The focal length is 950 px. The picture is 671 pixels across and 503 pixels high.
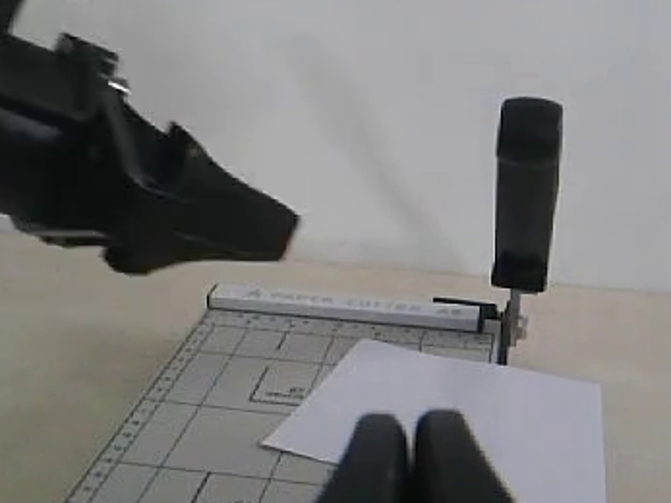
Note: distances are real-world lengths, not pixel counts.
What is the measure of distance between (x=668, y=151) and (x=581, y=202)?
0.069 m

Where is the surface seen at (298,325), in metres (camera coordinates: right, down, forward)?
(-0.021, 0.044, 0.563)

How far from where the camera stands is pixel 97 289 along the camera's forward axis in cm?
69.9

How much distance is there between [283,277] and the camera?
2.349ft

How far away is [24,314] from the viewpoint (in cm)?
66.6

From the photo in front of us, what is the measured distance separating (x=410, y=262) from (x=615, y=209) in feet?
0.517

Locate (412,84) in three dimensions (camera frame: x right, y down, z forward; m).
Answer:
(0.054, -0.118, 0.664)

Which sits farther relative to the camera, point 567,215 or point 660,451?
point 567,215

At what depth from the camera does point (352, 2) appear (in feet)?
2.136

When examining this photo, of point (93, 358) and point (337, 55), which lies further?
point (337, 55)

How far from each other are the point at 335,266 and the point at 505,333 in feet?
0.708

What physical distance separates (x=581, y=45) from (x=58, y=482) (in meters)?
0.413

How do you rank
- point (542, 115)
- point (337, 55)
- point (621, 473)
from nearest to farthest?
point (542, 115) → point (621, 473) → point (337, 55)

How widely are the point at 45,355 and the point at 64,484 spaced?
0.456 ft

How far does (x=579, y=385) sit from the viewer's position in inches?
19.44

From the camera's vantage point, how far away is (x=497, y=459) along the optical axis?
43.9 centimetres

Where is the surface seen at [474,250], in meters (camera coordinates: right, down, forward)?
(0.104, -0.001, 0.704)

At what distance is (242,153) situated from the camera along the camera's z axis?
719 mm

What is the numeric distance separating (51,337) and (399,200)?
256 millimetres

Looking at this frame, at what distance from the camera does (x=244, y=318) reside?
1.885 ft

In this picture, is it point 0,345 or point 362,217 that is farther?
point 362,217

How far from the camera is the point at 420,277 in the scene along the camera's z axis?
0.713 metres

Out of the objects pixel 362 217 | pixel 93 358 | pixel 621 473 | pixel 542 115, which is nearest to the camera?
pixel 542 115
